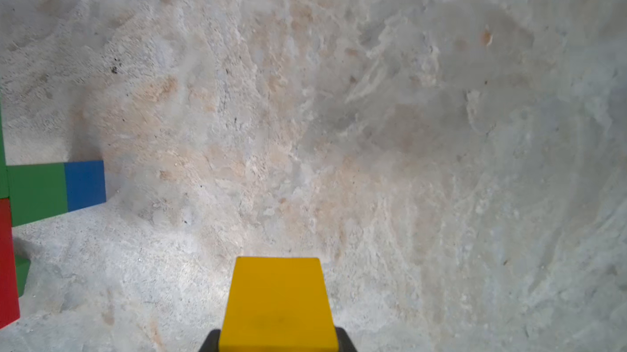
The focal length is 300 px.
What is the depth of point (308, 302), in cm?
9.9
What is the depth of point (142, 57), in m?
0.229
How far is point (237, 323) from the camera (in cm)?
8.9
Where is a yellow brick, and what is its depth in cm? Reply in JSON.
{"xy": [277, 336], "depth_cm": 8.5}
